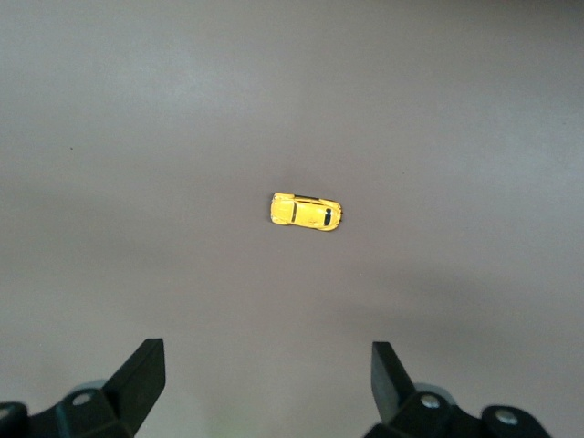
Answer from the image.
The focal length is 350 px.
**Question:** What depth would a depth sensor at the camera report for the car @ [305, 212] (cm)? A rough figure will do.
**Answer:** Around 51 cm.

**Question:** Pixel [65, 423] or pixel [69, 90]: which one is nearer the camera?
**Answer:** Pixel [65, 423] sits closer.

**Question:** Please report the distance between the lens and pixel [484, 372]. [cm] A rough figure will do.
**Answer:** Depth: 57 cm.

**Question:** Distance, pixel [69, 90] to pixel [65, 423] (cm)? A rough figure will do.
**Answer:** It comes to 59 cm.

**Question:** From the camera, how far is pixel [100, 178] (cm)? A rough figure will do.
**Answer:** It's 56 cm away.

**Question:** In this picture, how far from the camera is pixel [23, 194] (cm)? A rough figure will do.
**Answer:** I'd estimate 58 cm.

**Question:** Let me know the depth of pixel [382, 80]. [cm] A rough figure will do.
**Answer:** Estimated at 51 cm.

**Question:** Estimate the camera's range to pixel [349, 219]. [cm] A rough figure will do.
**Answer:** Pixel [349, 219] sits about 55 cm away.

